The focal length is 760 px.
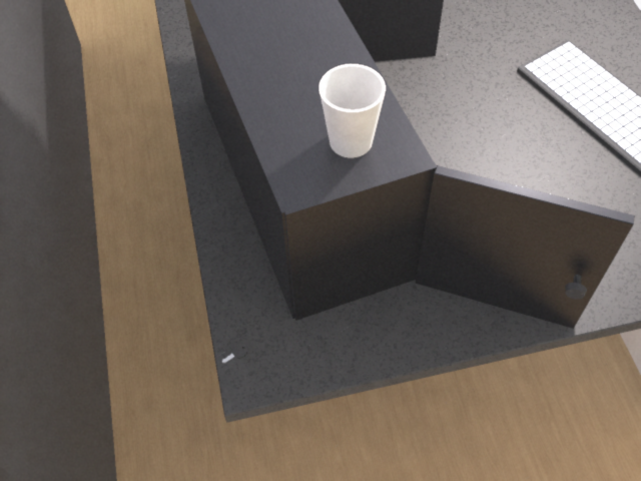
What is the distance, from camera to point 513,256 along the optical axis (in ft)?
3.367

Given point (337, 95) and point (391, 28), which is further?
point (391, 28)

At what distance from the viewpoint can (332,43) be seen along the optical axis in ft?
3.521

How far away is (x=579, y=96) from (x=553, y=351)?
71.9 centimetres

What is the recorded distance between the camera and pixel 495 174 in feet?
4.220

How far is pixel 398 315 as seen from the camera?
3.748 feet

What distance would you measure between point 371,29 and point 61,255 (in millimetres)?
790

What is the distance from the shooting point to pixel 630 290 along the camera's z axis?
1.159m

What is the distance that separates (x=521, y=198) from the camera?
3.038ft

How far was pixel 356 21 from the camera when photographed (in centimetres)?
135.1

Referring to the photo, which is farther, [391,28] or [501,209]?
[391,28]

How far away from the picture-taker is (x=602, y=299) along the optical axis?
1151 millimetres

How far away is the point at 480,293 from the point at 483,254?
103 mm

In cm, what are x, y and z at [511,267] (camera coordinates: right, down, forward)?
(26.4, 3.7, 104.9)

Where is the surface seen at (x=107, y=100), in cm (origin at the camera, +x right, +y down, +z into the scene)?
(-65.4, -42.9, 232.6)

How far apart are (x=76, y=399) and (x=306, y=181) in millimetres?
802

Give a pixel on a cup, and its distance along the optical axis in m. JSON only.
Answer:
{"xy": [352, 95], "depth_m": 0.946}

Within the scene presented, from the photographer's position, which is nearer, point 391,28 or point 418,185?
point 418,185
